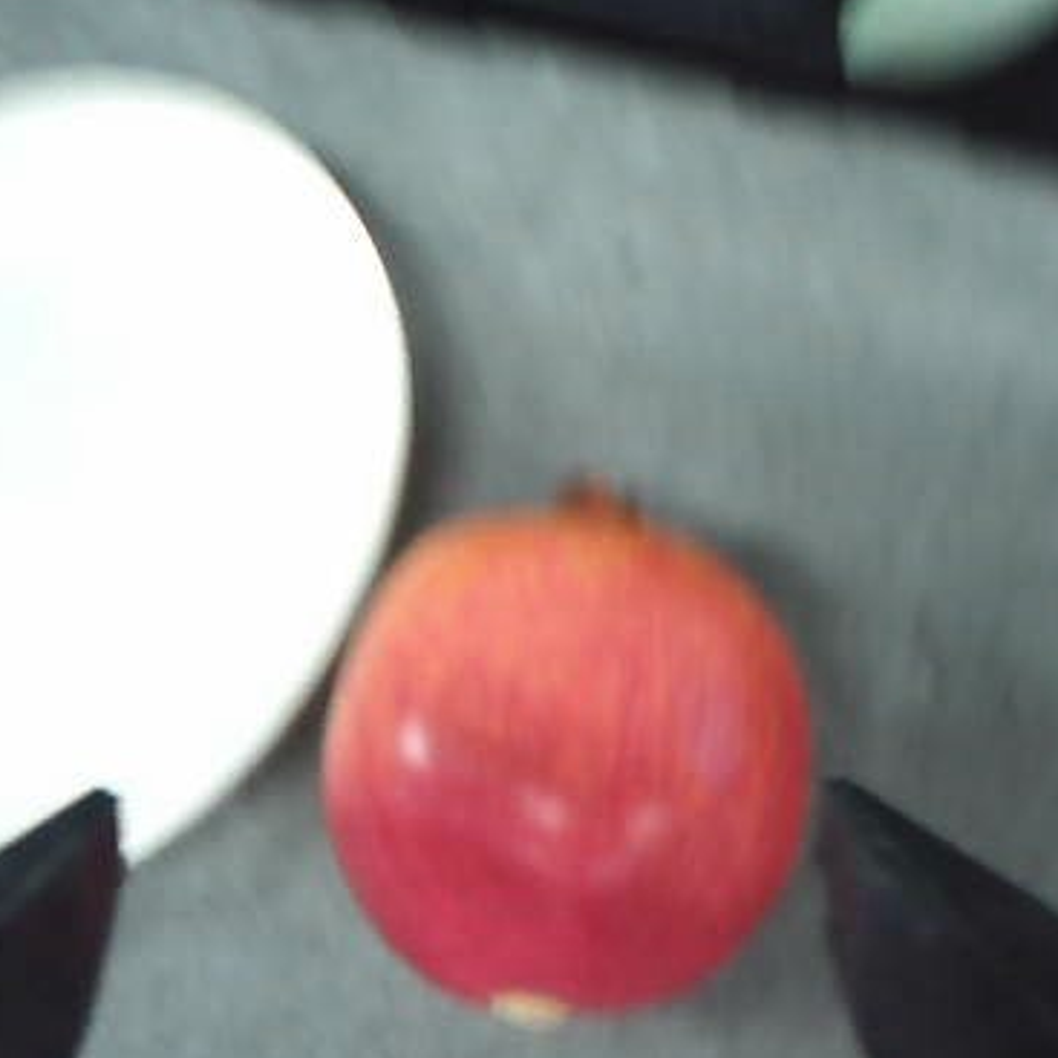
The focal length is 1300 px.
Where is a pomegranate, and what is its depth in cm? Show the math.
Position in the image: (566, 727)
Endpoints: (438, 985), (690, 541)
Apparent size = sqrt((690 - 438)^2 + (985 - 541)^2) = 511 px
Physical size: about 7.7 cm
Depth = focal length * physical size / apparent size = 1300 * 7.7 / 511 = 19.6 cm
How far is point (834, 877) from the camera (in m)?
0.115
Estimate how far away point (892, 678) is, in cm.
24.1
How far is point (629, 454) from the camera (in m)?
0.272
